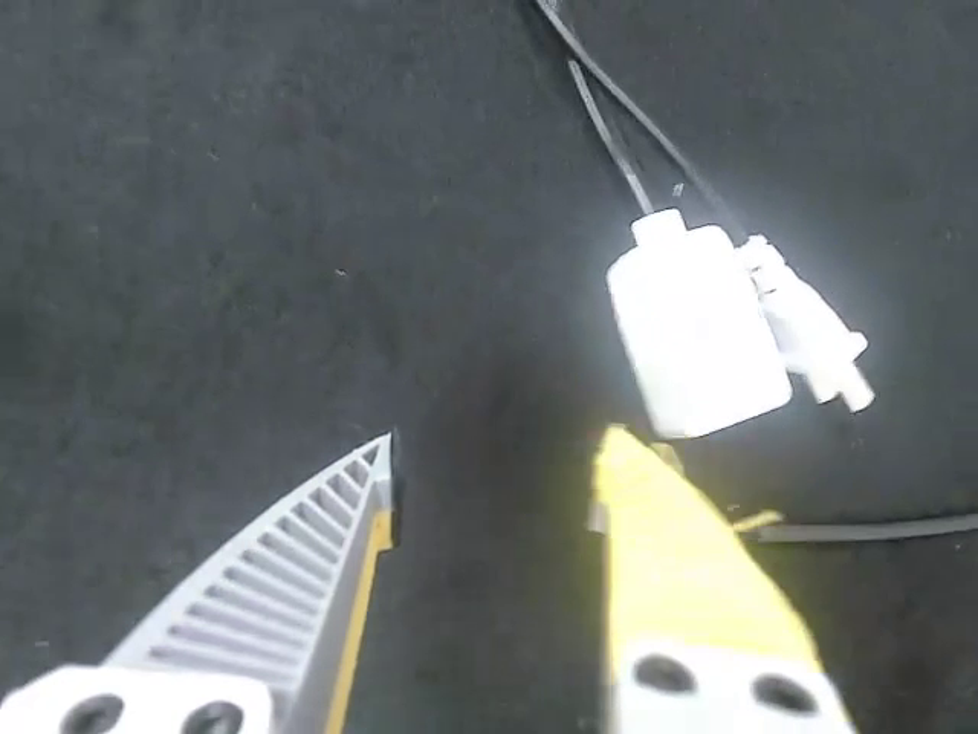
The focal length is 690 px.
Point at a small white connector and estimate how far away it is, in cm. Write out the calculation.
Position in the image: (819, 350)
Opposite edges: (779, 349), (827, 304)
Size in the image = sqrt((827 - 779)^2 + (349 - 304)^2) = 66 px
True size ≈ 1.7 cm
Distance = focal length * true size / size in the image = 690 * 1.7 / 66 = 17.8 cm
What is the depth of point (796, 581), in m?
0.19
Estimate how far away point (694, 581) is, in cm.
9.1
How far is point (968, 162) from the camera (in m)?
0.21
